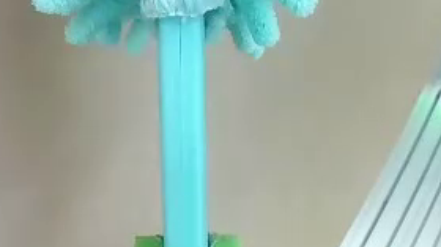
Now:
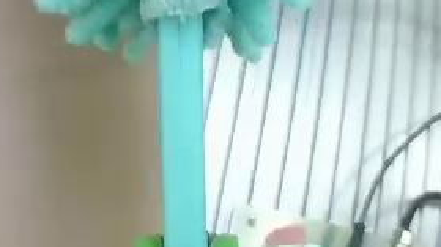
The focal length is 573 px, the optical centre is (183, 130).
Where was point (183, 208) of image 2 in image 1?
moved
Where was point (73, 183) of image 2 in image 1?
out of view
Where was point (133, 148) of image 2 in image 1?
out of view
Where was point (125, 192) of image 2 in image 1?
out of view
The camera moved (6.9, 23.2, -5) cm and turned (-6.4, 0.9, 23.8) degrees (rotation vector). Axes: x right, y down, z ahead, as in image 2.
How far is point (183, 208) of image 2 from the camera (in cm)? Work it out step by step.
In image 1: it moved, so can't triangulate
Depth by eye ≈ 12.7 cm
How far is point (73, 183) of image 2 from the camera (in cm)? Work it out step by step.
In image 1: out of view, so can't triangulate
Depth by eye ≈ 36.2 cm
